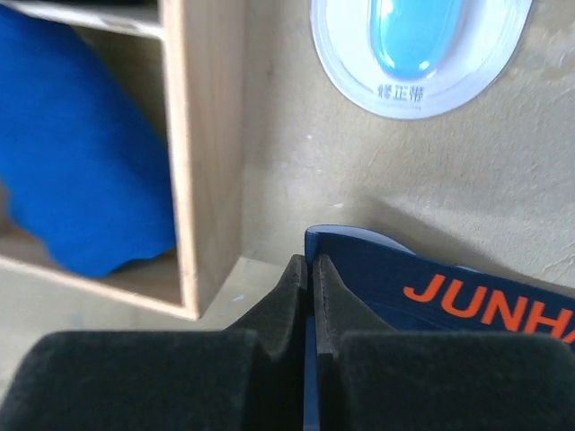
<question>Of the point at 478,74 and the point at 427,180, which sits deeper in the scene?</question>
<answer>the point at 427,180</answer>
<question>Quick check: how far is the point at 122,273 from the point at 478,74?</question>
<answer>16.7 centimeters</answer>
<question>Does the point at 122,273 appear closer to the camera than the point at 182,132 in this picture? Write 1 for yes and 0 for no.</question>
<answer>0</answer>
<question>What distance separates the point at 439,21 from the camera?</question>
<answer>11.5 centimeters</answer>
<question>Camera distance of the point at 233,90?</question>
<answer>15.0 centimeters</answer>
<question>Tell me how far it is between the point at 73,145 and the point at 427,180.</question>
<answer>13.3 centimeters</answer>
